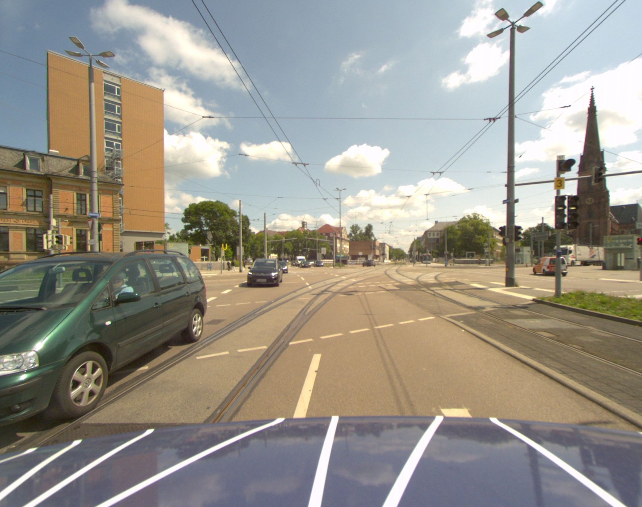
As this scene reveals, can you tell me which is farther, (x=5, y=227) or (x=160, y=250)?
(x=160, y=250)

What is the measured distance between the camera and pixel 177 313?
528 centimetres

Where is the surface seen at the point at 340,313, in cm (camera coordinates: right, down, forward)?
(65, 189, 960)

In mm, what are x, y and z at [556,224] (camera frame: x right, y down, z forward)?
(7507, -917, 9463)

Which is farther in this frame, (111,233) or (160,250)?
(160,250)

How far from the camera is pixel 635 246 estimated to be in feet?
114

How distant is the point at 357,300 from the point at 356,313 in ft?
11.0

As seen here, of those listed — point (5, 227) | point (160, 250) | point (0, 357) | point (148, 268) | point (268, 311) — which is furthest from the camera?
point (160, 250)

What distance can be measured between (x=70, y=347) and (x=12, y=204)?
4271 cm

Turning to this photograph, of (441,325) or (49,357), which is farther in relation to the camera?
(441,325)

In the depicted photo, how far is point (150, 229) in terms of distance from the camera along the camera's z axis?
6604cm

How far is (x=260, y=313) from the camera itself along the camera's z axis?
33.1 feet

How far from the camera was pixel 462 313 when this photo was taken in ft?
30.0

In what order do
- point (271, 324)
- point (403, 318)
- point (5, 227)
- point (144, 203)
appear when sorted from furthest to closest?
point (144, 203) > point (5, 227) > point (403, 318) > point (271, 324)

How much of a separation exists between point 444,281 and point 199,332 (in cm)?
2099

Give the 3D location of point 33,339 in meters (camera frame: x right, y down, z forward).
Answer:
(-2.70, 0.82, 3.03)

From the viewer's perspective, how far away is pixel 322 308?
422 inches

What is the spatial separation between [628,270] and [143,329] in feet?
164

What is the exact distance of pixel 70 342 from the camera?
10.4ft

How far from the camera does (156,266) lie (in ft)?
17.1

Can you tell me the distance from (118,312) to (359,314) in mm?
6727

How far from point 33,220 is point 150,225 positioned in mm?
31835

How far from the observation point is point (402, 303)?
11.7 metres
